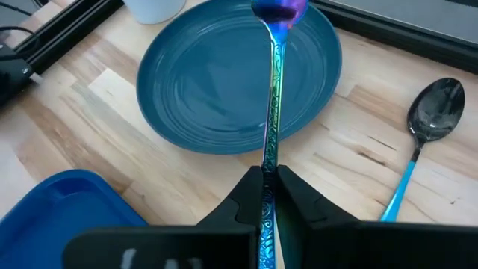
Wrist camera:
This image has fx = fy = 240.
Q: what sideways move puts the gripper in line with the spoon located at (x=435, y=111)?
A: Right: 0.176 metres
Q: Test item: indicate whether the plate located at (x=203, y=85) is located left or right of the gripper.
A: Left
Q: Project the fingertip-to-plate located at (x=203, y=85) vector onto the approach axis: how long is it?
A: 0.231 metres
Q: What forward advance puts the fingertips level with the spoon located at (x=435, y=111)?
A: 0.129 metres
